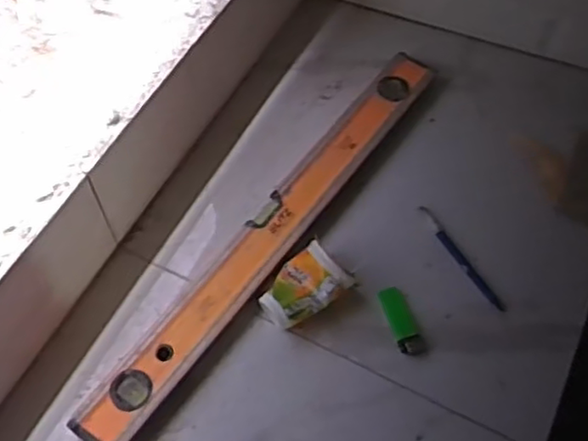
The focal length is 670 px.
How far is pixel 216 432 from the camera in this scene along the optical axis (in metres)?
0.652

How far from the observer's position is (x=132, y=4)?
2.112 metres

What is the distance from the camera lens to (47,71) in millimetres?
2016

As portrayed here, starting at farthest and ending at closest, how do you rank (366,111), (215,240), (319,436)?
1. (366,111)
2. (215,240)
3. (319,436)

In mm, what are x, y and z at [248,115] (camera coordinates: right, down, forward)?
(-58, -134, 855)

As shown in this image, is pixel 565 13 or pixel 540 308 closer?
pixel 540 308

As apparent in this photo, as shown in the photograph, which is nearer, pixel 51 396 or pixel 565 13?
pixel 51 396

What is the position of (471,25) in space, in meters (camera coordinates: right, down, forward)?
(0.238, -0.261, 0.896)

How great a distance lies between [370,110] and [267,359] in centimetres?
33.1

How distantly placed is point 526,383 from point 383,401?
0.473 feet

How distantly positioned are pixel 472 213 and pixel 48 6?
188.4 cm

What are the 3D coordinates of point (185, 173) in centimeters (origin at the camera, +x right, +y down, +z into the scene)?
(-12.8, -5.5, 79.5)

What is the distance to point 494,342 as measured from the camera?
2.277ft

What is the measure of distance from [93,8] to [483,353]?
1.895m

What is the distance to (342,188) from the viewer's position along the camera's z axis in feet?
2.583

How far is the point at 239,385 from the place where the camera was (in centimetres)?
67.1

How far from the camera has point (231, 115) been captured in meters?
0.847

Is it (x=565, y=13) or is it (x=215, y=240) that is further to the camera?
(x=565, y=13)

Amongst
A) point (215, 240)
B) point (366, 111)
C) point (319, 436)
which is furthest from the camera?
point (366, 111)

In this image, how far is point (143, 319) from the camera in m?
0.717

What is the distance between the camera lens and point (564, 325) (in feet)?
2.301

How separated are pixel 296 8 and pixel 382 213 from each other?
13.83 inches

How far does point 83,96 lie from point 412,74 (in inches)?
52.40
